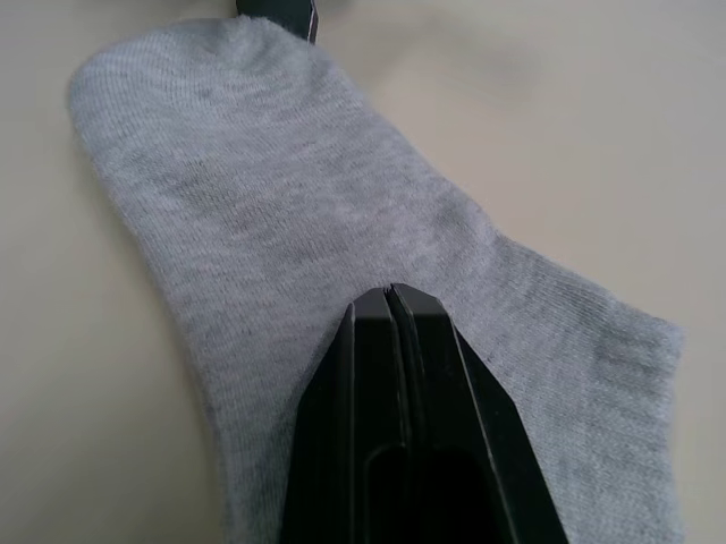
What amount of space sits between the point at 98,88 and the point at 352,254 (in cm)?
8.1

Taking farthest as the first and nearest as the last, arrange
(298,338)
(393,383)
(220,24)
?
(220,24), (298,338), (393,383)

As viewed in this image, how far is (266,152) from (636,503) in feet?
0.358

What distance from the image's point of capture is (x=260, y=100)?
124mm

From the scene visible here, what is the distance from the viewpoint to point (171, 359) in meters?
0.091

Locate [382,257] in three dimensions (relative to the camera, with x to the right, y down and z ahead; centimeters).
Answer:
(0.4, -0.3, 10.2)

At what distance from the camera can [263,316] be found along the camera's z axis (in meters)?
0.090

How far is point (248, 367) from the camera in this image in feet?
0.273

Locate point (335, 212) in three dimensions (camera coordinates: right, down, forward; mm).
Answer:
(-7, -14, 106)

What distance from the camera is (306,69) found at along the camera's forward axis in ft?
0.432

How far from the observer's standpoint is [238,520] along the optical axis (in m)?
0.068

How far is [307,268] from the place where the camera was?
99 mm

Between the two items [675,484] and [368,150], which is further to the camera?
[368,150]

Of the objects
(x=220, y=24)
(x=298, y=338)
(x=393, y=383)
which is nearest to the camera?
(x=393, y=383)

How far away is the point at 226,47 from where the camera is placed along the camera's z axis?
131mm

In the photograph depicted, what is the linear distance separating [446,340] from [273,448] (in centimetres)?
3.5

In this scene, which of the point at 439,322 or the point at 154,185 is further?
the point at 154,185

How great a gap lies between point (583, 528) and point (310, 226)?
0.261 feet

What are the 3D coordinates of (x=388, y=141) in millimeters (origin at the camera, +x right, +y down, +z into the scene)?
(7, -35, 121)

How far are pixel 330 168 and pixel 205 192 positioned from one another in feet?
0.102

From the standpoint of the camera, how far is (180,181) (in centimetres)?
10.3

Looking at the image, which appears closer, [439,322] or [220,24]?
[439,322]

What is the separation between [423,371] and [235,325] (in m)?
0.041
